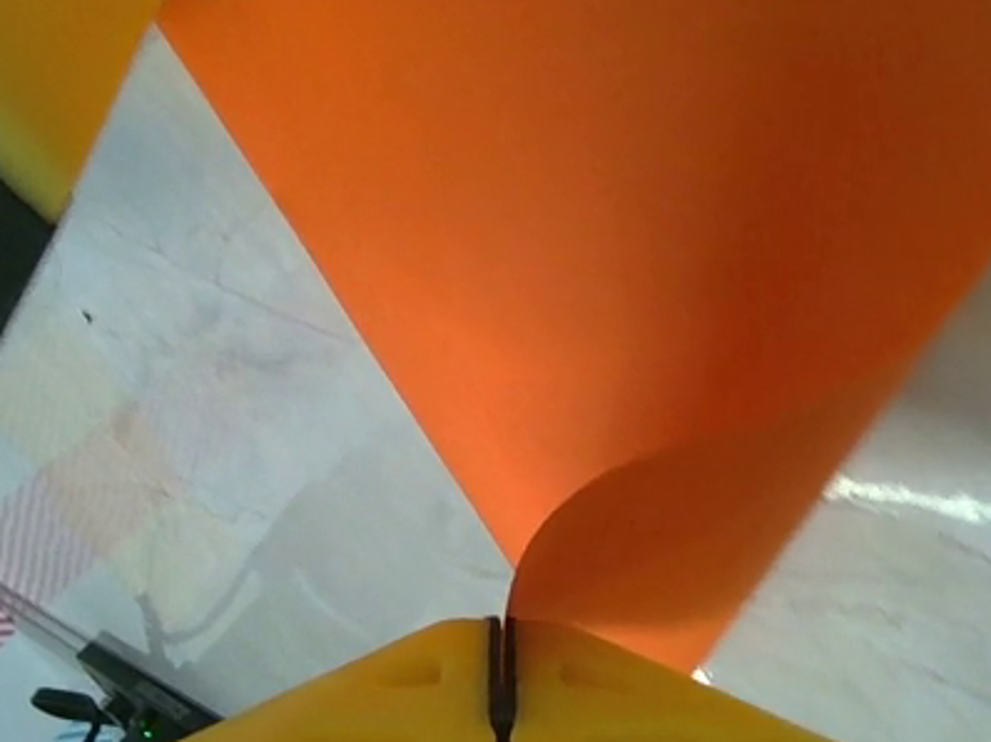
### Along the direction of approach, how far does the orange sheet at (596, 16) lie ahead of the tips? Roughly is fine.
2 cm

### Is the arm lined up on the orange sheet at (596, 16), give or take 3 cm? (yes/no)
no

